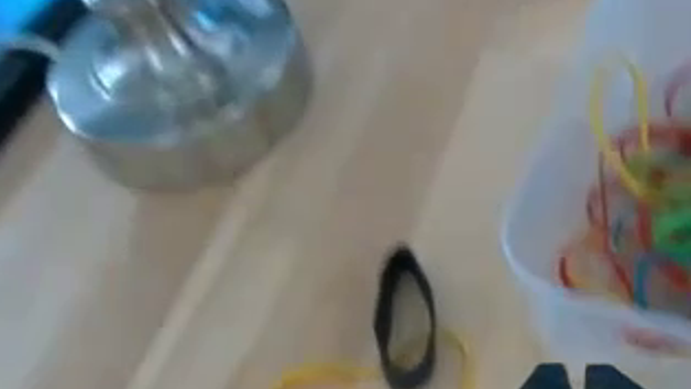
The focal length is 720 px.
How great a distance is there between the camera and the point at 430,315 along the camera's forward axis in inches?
11.31

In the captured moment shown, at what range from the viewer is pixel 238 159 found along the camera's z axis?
0.373 m

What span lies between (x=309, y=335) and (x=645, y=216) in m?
0.153

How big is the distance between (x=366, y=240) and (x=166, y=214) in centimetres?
10.4

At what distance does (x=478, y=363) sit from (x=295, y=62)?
18.7 centimetres

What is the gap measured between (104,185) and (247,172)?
0.246ft

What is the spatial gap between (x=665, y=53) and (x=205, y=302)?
0.260 metres

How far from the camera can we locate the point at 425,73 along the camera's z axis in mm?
390

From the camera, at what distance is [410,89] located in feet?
1.266

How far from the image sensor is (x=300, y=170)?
0.368m

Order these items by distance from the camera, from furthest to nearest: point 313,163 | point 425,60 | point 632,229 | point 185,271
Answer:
1. point 425,60
2. point 313,163
3. point 185,271
4. point 632,229

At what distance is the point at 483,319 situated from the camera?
11.42 inches

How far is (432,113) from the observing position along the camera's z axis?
372 mm

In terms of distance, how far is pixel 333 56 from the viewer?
41.6cm

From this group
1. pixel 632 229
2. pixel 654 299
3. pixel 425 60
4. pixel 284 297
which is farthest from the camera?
pixel 425 60

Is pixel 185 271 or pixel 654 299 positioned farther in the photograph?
pixel 185 271

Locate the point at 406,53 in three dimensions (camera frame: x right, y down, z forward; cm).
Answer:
(3.5, -7.7, 40.4)

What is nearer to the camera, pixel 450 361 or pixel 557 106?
pixel 450 361

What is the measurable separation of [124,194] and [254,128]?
0.247 feet

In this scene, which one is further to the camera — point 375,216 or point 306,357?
point 375,216

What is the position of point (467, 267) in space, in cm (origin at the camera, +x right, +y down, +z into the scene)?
(5.3, 3.2, 30.8)

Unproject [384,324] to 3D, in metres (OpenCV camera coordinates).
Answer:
(0.016, 0.053, 0.293)

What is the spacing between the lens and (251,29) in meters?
0.388
